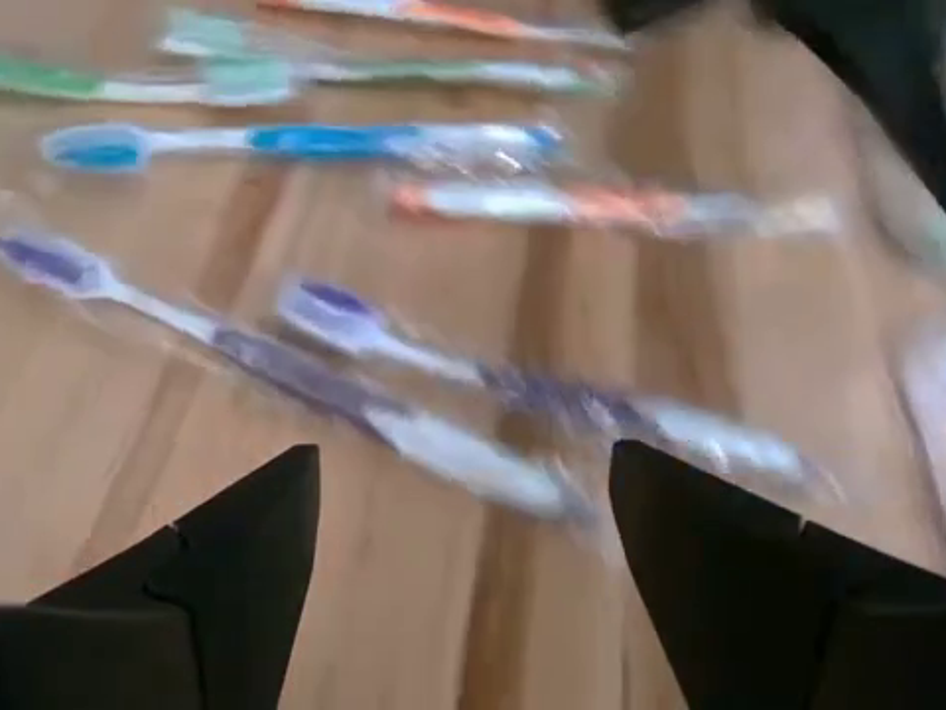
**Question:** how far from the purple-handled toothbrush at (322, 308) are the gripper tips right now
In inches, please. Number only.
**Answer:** 4.0

